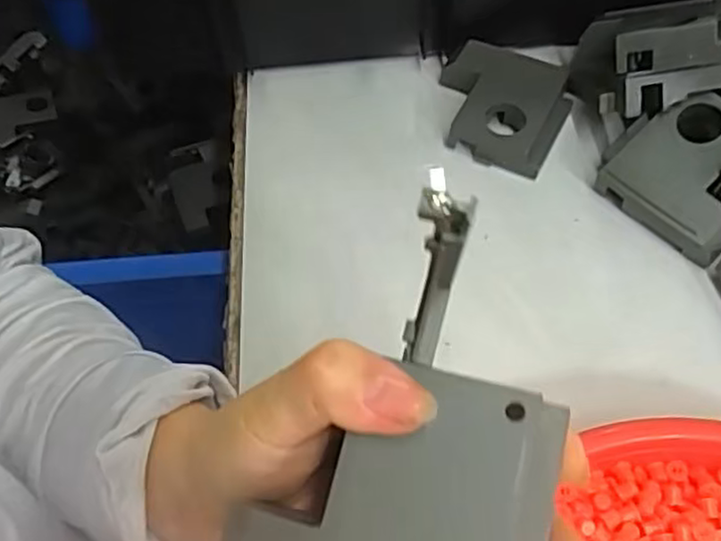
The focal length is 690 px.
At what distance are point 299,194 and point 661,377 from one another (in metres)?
0.220

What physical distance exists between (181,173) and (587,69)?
497 millimetres

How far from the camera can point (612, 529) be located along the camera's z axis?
28.4 centimetres

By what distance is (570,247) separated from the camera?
1.272 ft

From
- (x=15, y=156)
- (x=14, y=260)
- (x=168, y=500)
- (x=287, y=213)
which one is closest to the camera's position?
(x=168, y=500)

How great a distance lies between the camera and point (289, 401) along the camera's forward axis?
184 millimetres

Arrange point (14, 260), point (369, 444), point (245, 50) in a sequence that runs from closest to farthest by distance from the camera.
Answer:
point (369, 444) < point (14, 260) < point (245, 50)

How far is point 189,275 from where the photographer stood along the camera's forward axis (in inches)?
19.25

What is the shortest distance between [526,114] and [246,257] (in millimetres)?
185

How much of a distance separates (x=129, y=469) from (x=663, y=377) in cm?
25.5

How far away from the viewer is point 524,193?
0.406 m

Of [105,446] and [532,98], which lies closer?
[105,446]

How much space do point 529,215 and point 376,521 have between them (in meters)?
0.262

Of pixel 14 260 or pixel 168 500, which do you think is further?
pixel 14 260

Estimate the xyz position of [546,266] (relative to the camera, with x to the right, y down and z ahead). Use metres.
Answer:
(0.103, -0.002, 0.382)

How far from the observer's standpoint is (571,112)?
0.429m

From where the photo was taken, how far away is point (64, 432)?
26.0cm

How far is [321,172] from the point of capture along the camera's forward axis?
41.5 centimetres

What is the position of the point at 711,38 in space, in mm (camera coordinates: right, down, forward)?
(181, -120, 357)

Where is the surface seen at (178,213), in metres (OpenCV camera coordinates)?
(-0.203, -0.064, 0.765)

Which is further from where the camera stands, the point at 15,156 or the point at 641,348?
the point at 15,156

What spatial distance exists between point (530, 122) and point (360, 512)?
0.945ft

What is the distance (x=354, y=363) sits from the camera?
17.6 centimetres
